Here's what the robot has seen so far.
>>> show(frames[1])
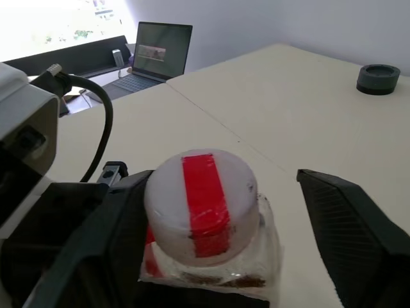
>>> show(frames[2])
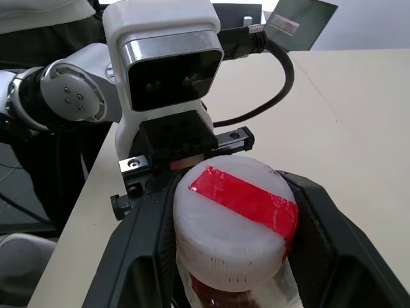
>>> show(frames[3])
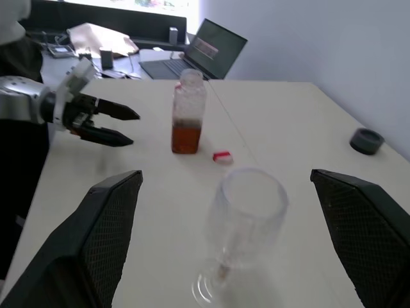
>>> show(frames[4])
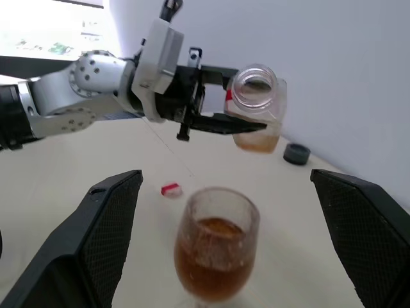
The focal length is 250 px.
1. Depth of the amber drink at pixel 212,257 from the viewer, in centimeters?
~19.4 cm
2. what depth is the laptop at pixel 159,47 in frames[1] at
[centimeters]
~99.6 cm
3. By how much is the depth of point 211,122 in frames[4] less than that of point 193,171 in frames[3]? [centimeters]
21.2 cm
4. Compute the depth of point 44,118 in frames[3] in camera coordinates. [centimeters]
~39.5 cm
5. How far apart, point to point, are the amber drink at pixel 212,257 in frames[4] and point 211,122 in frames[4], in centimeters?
~12.9 cm
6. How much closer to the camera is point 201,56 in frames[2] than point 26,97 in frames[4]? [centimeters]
16.8 cm
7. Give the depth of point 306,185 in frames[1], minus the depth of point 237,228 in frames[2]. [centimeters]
2.3 cm
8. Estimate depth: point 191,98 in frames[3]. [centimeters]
~42.7 cm
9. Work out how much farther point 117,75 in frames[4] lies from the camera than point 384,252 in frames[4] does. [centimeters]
~19.1 cm
